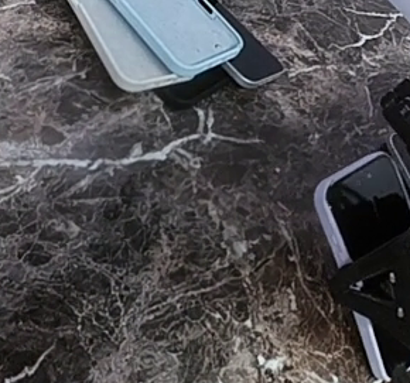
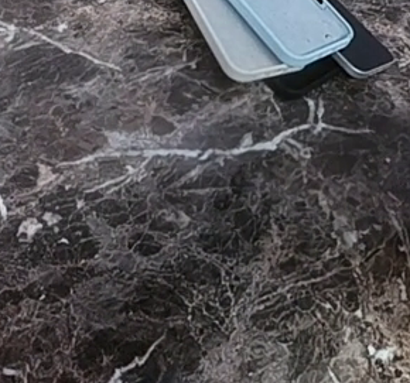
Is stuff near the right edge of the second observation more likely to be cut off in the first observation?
no

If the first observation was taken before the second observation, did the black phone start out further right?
no

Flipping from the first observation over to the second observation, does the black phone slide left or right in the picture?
right

